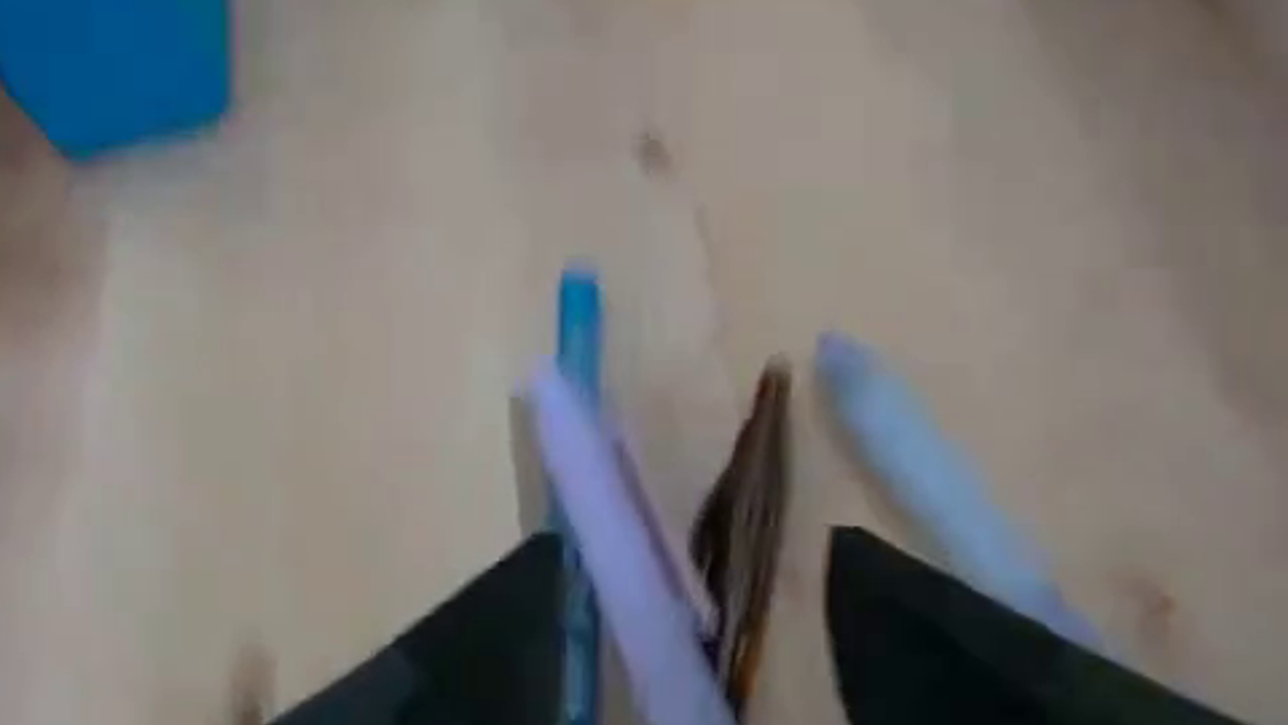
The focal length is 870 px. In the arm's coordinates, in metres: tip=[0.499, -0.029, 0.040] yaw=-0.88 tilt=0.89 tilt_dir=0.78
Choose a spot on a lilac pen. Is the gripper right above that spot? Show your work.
Lilac pen: at (648, 626)
Where the gripper would land: (702, 632)
Offset right in the picture ≈ -0.009 m
Offset up in the picture ≈ 0.001 m
Picture right, in the arm's axes = (cos(yaw), sin(yaw)) = (cos(-0.88), sin(-0.88)) = (0.637, -0.771)
Picture up, in the arm's axes = (-sin(yaw), cos(yaw)) = (0.771, 0.637)
Move = offset right × picture right + offset up × picture up = -0.009 × (0.637, -0.771) + 0.001 × (0.771, 0.637) = (-0.005, 0.008) m
New position = tip + move = (0.499, -0.029) + (-0.005, 0.008) = (0.494, -0.021) m
Distance to move = √((-0.005)² + 0.008²) = 0.009 m
Lined up (within 0.02 m)? 0.009 < 0.02, so yes
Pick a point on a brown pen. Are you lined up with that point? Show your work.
Brown pen: at (747, 506)
Where the gripper would land: (702, 632)
Offset right in the picture ≈ 0.009 m
Offset up in the picture ≈ 0.025 m
Picture right, in the arm's axes = (cos(yaw), sin(yaw)) = (cos(-0.88), sin(-0.88)) = (0.637, -0.771)
Picture up, in the arm's axes = (-sin(yaw), cos(yaw)) = (0.771, 0.637)
Move = offset right × picture right + offset up × picture up = 0.009 × (0.637, -0.771) + 0.025 × (0.771, 0.637) = (0.025, 0.009) m
New position = tip + move = (0.499, -0.029) + (0.025, 0.009) = (0.524, -0.020) m
Distance to move = √(0.025² + 0.009²) = 0.027 m
Lined up (within 0.02 m)? 0.027 ≥ 0.02, so no
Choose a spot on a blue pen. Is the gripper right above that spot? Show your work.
Blue pen: at (572, 353)
Where the gripper would land: (702, 632)
Offset right in the picture ≈ -0.023 m
Offset up in the picture ≈ 0.058 m
Picture right, in the arm's axes = (cos(yaw), sin(yaw)) = (cos(-0.88), sin(-0.88)) = (0.637, -0.771)
Picture up, in the arm's axes = (-sin(yaw), cos(yaw)) = (0.771, 0.637)
Move = offset right × picture right + offset up × picture up = -0.023 × (0.637, -0.771) + 0.058 × (0.771, 0.637) = (0.030, 0.055) m
New position = tip + move = (0.499, -0.029) + (0.030, 0.055) = (0.529, 0.026) m
Distance to move = √(0.030² + 0.055²) = 0.063 m
Lined up (within 0.02 m)? 0.063 ≥ 0.02, so no
